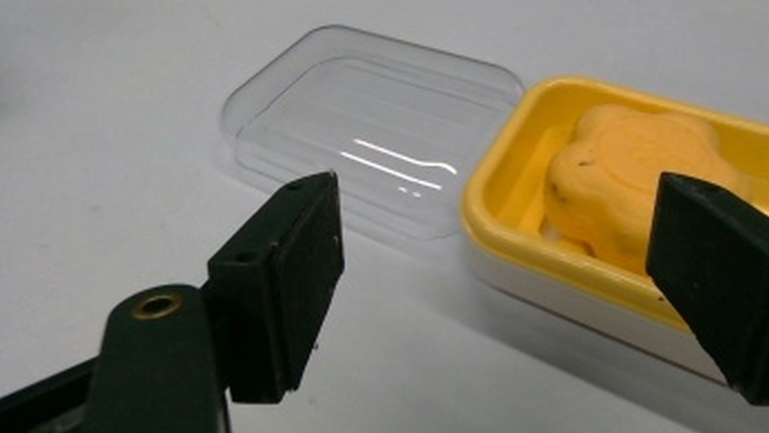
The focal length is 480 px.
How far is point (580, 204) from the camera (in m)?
0.154
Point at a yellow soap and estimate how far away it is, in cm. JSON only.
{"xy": [628, 144], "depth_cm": 16.0}
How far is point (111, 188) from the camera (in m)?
0.220
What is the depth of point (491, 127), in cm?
23.5
